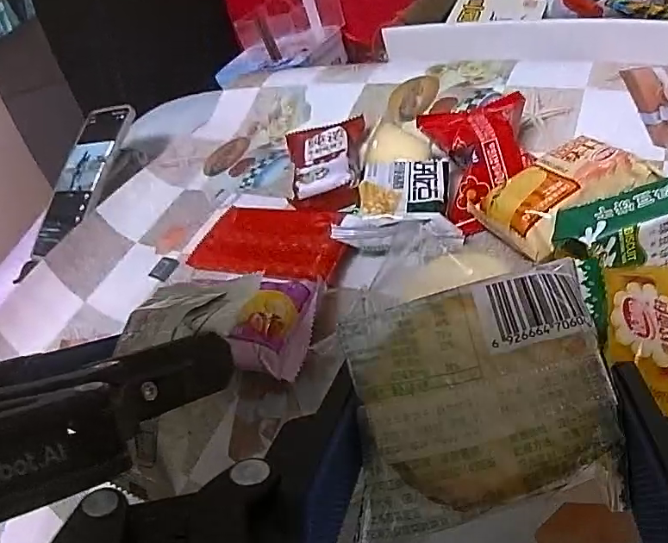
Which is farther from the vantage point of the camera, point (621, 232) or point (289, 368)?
point (289, 368)

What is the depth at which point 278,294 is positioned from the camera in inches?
10.38

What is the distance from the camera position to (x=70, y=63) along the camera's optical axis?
22.58 inches

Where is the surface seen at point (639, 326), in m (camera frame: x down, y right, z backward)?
(0.021, 0.104, -0.161)

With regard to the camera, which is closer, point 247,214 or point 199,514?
point 199,514

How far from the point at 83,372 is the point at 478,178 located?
22.3 cm

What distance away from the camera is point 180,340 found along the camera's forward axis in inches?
6.28

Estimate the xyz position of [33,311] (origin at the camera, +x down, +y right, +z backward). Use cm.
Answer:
(3.4, -24.0, -36.9)

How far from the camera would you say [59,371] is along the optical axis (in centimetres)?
17.6

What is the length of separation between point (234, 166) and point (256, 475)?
0.39 metres

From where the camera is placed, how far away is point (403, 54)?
47.8 cm

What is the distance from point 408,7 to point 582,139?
13.01 inches

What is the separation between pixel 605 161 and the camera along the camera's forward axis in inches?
9.31

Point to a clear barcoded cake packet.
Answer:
(483, 390)

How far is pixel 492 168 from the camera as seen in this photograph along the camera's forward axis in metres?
0.27

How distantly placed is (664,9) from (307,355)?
51.6cm

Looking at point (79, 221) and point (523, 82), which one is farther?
point (79, 221)

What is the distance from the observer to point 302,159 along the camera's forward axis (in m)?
0.36
